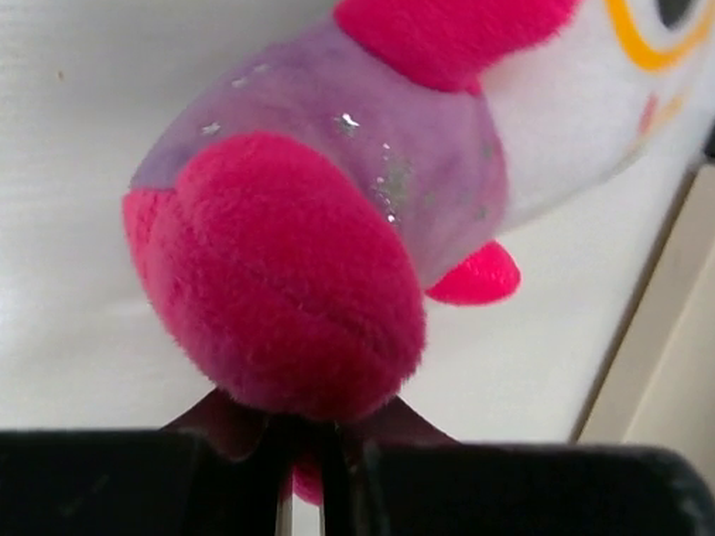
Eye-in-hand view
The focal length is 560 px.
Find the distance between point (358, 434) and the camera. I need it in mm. 76mm
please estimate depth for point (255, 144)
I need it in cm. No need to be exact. 7cm
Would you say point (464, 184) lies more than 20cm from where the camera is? no
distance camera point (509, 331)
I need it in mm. 266mm
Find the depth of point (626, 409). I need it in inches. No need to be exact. 12in
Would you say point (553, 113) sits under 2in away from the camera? no
